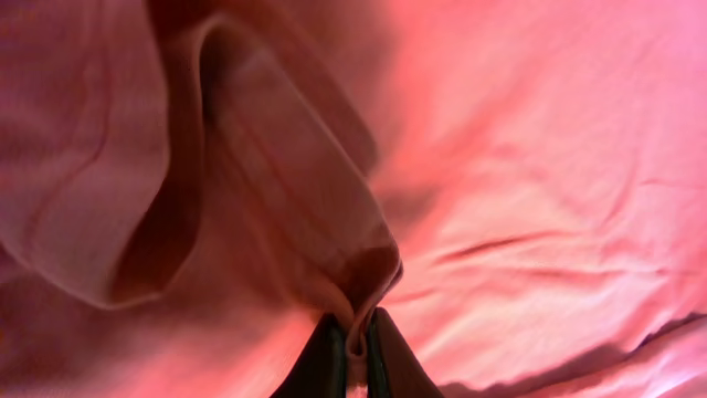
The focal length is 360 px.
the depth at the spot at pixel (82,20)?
7.7 cm.

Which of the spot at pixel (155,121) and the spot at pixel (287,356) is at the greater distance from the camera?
The spot at pixel (287,356).

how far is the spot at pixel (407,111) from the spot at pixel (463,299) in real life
8.7 cm.

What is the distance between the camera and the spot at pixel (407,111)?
12.4 cm.

